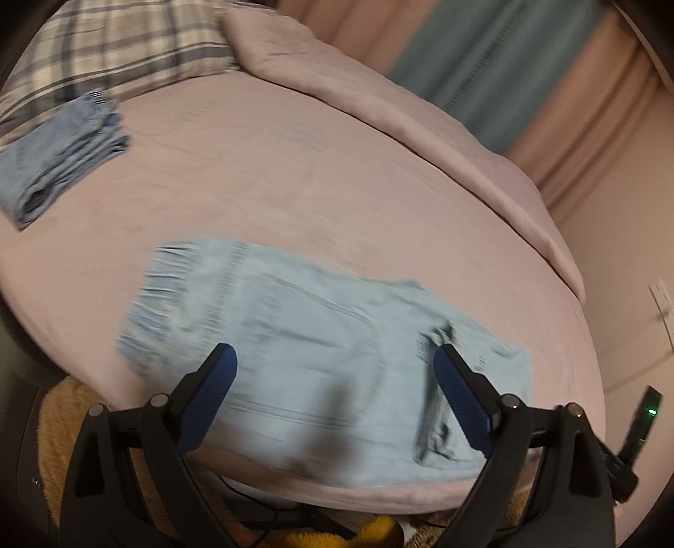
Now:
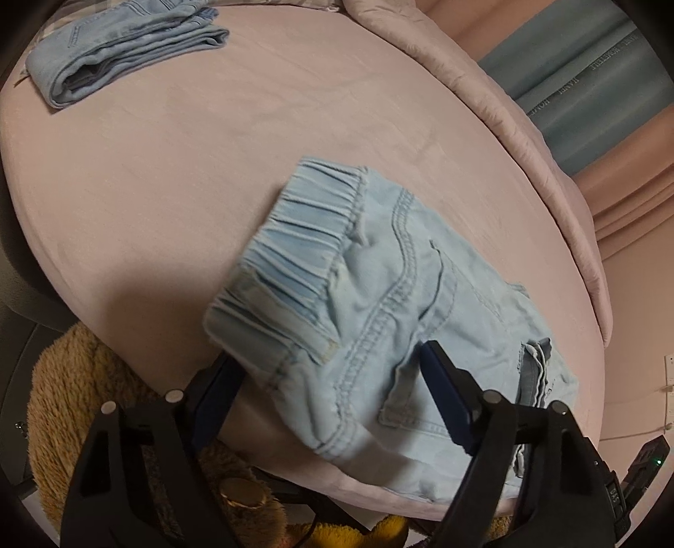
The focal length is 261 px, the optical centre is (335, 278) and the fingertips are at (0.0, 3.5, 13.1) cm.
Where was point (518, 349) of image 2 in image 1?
[415, 339]
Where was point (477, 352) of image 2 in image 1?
[327, 350]
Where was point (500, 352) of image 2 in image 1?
[358, 346]
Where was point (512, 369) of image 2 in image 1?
[405, 359]
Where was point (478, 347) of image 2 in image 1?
[327, 345]
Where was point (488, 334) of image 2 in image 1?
[339, 333]
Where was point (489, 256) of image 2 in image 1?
[367, 263]
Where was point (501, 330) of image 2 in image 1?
[361, 327]
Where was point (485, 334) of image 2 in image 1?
[335, 333]
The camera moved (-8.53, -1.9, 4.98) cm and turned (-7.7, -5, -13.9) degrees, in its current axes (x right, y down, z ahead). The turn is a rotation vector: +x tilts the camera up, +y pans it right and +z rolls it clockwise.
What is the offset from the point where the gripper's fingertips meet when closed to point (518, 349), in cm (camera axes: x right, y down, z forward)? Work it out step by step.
Same point in image 1: (415, 339)
Lens distortion: too large to triangulate
Estimated depth ≈ 17.7 cm
Right of the camera ≈ 15.8 cm
Down from the camera ≈ 6.1 cm
Offset = (right, down, depth) - fingertips = (15.8, 6.1, 17.7) - (0.0, 3.5, 13.1) = (15.8, 2.6, 4.6) cm
Between the fingers? no
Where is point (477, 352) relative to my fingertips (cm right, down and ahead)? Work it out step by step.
Same point in image 1: (327, 350)
Lens distortion: too large to triangulate
Estimated depth ≈ 13.6 cm
Right of the camera ≈ 8.6 cm
Down from the camera ≈ 4.5 cm
Offset = (right, down, depth) - fingertips = (8.6, 4.5, 13.6) - (0.0, 3.5, 13.1) = (8.6, 1.0, 0.5) cm
Between the fingers? no
